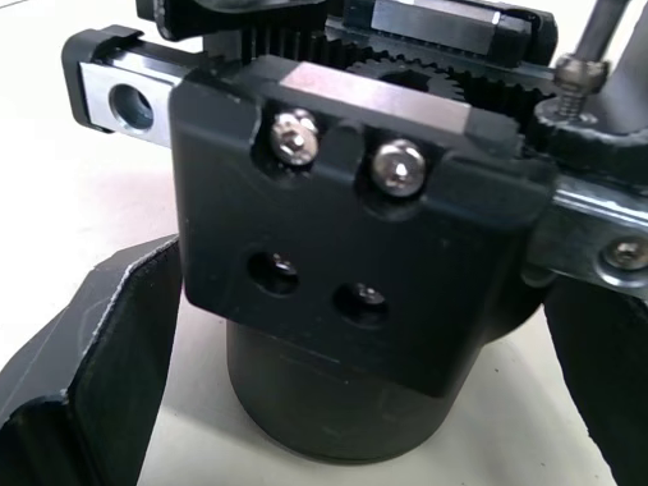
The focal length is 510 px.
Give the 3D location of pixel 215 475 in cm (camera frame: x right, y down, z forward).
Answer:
(-1.9, 4.0, 8.9)

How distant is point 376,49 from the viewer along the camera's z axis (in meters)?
0.07

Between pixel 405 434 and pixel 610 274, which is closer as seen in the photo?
pixel 610 274

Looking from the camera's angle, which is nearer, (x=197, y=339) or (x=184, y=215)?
(x=184, y=215)

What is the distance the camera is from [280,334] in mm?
61

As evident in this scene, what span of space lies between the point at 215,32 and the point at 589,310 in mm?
72

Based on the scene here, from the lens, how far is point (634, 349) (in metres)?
0.07

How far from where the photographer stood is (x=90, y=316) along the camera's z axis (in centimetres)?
6.6

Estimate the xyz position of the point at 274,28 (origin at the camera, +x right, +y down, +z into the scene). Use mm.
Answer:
(-7, -31, 71)

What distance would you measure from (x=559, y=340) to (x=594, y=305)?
1.7cm

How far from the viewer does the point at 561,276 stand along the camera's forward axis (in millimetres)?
93

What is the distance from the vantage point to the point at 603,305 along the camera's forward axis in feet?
0.25

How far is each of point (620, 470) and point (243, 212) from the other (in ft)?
0.21

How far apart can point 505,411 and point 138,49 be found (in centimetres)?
9.4

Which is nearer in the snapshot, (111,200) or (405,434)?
(405,434)

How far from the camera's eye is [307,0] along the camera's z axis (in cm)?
7.1

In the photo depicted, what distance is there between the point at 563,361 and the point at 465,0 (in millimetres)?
66

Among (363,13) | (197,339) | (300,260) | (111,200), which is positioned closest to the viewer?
(300,260)

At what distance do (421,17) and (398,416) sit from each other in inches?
2.47

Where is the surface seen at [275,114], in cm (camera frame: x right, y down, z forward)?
(-0.5, -1.3, 5.0)

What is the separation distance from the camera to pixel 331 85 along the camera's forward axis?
0.177ft

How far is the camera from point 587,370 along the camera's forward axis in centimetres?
8.3

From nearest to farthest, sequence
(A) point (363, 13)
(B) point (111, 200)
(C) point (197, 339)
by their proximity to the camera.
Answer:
(A) point (363, 13)
(C) point (197, 339)
(B) point (111, 200)
